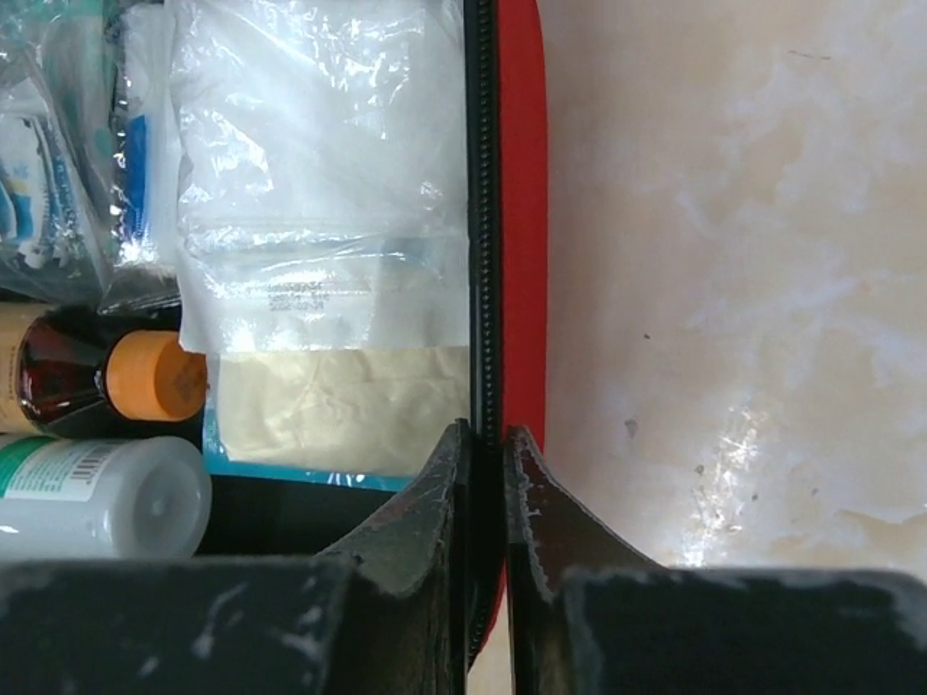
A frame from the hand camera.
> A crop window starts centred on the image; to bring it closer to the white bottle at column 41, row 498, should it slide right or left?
left
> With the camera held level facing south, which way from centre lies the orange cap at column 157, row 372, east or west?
east
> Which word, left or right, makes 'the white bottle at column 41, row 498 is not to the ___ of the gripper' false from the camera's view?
left
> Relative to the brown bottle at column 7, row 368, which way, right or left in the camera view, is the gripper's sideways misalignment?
right
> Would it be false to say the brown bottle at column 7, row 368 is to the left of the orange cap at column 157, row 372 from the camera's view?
no
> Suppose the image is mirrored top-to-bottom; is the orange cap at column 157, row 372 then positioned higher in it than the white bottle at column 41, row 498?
no
